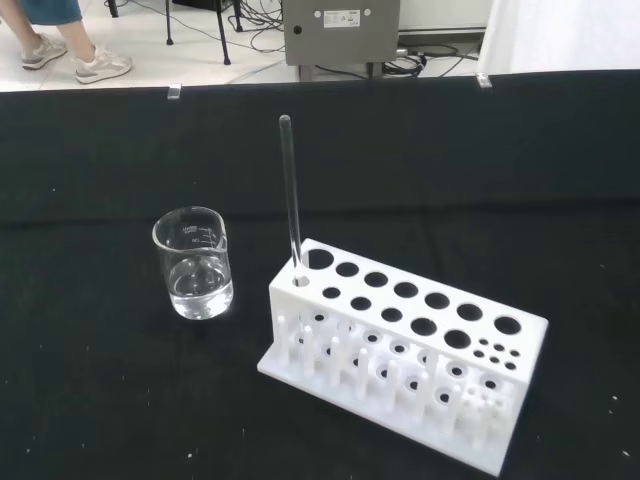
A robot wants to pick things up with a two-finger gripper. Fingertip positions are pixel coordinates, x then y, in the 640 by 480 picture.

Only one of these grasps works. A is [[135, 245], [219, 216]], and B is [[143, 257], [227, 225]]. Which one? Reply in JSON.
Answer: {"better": "B", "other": "slips"}

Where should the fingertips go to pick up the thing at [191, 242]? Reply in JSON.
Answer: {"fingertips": [[147, 260], [237, 242]]}

